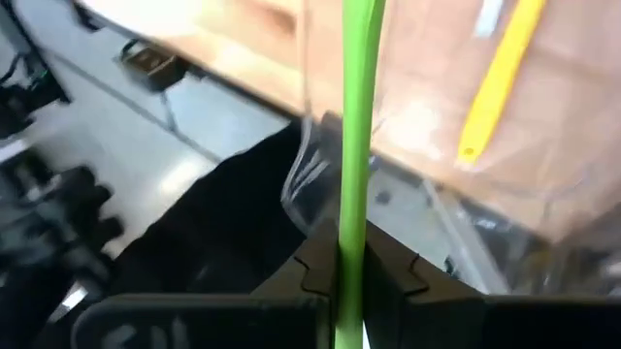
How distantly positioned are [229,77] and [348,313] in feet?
1.008

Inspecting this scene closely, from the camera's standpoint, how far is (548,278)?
0.683ft

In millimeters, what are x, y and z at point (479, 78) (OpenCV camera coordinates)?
(104, -61, 193)

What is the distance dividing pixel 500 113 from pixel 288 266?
0.188m

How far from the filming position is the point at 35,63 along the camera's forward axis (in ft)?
2.091

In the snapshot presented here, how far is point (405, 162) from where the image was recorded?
0.891 feet

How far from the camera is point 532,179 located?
21.5cm

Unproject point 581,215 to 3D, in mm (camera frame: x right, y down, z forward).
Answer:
(184, 26, 211)

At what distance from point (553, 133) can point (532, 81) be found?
0.122ft

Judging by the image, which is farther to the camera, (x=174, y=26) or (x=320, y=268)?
(x=174, y=26)

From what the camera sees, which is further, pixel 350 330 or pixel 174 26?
pixel 174 26

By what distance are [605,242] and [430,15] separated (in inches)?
7.65

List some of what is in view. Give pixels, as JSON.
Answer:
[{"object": "green utensil", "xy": [357, 146]}]

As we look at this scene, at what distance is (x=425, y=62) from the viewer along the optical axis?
20.7 cm

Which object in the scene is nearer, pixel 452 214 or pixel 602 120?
pixel 602 120

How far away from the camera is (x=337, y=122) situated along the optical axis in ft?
0.943

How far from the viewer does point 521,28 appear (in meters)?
0.161

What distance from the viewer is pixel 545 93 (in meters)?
0.178
